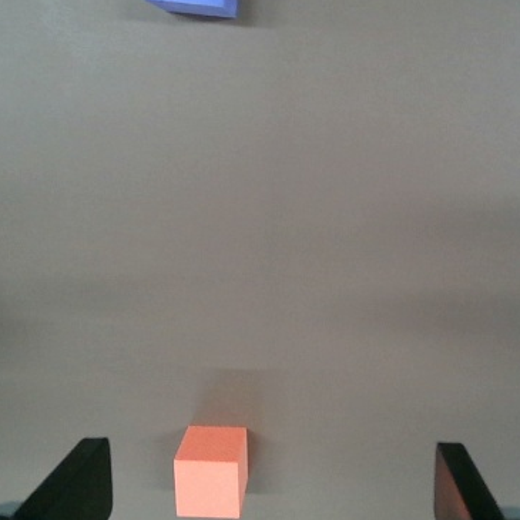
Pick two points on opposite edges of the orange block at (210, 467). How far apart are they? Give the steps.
Actual span: about 8.4 cm
Edges: (210, 426), (210, 517)
Span in pixels = 517 - 426 = 91 px
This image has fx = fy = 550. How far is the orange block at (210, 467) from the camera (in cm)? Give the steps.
Distance = focal length * actual span / span in pixels = 550 * 8.4 / 91 = 50.8 cm
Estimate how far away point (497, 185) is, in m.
0.494
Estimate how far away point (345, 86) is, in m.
0.471
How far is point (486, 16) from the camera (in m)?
0.455
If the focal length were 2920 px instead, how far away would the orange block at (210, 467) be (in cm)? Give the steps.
Distance = focal length * actual span / span in pixels = 2920 * 8.4 / 91 = 269.5 cm
